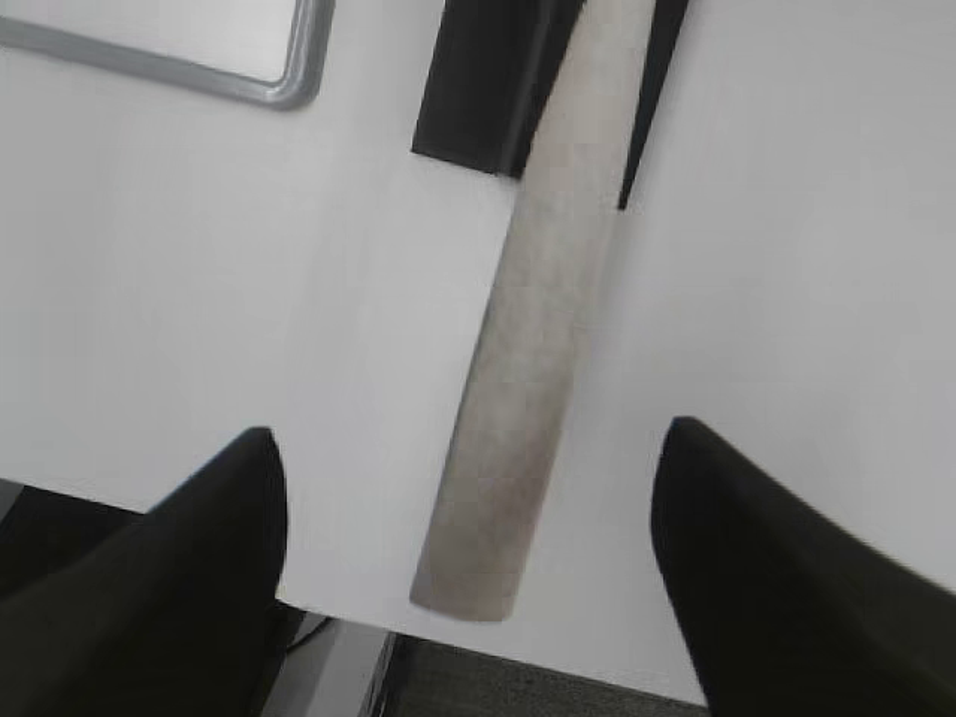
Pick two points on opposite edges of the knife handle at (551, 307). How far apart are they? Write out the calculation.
Real size ~ 1.8 cm
Opposite edges: (492, 291), (591, 319)
Size in pixels = sqrt((591 - 492)**2 + (319 - 291)**2) = 103 px
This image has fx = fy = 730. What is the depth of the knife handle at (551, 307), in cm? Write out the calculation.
Distance = focal length * real size / size in pixels = 730 * 1.8 / 103 = 12.8 cm
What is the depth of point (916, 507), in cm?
29.1
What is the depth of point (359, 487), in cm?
28.5
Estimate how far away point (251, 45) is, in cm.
24.5
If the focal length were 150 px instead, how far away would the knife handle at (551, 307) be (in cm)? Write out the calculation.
Distance = focal length * real size / size in pixels = 150 * 1.8 / 103 = 2.6 cm
